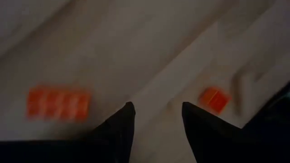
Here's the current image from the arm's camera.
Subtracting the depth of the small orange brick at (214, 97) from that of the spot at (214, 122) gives -15.1 cm.
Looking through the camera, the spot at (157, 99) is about 22.2 cm away.
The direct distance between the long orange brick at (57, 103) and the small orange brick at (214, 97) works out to 21.3 cm.
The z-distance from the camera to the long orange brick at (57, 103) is 16.9 cm.
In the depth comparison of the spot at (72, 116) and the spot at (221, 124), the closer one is the spot at (221, 124).
